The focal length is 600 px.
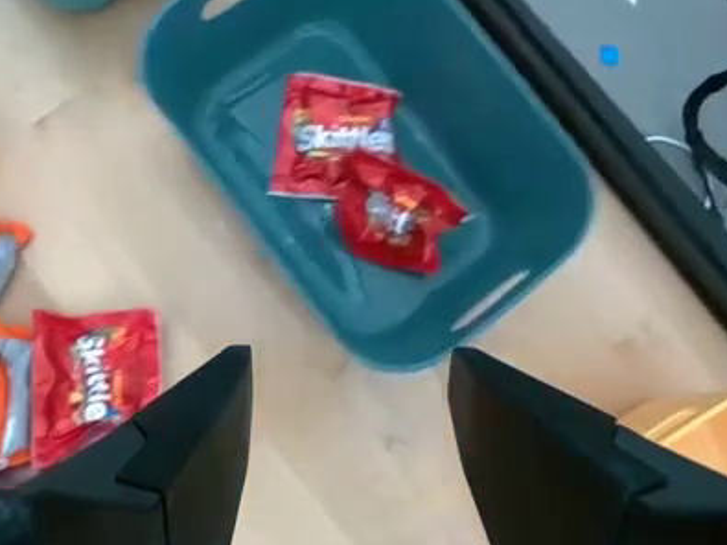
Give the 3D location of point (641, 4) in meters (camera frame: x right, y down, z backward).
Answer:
(0.620, -0.603, -1.395)

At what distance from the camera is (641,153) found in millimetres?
367

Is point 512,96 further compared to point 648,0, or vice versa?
point 648,0

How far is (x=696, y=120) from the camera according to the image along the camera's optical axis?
1327 mm

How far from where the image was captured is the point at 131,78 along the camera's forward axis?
0.333m

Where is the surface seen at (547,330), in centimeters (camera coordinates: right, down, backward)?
(10.6, 3.4, -36.3)

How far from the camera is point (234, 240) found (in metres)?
0.334

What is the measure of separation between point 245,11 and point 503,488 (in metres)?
0.286

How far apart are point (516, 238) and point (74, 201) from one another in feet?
0.809

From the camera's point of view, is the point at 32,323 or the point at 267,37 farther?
the point at 267,37

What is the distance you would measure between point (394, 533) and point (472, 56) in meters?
0.253

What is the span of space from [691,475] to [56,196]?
33.1 centimetres

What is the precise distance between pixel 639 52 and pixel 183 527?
1.543 m

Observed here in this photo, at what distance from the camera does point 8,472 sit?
28.8 cm

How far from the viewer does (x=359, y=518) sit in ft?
1.073

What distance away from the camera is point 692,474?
6.7 cm

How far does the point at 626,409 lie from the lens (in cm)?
36.6

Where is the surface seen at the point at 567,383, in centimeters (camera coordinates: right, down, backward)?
(11.7, 6.4, -36.1)

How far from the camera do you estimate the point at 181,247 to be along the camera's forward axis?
0.327m

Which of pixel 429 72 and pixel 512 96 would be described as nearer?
pixel 512 96

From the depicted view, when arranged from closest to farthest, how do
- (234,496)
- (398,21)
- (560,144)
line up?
1. (234,496)
2. (560,144)
3. (398,21)

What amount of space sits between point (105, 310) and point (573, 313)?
0.884 ft

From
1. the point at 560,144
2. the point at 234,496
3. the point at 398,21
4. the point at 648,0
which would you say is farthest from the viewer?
the point at 648,0
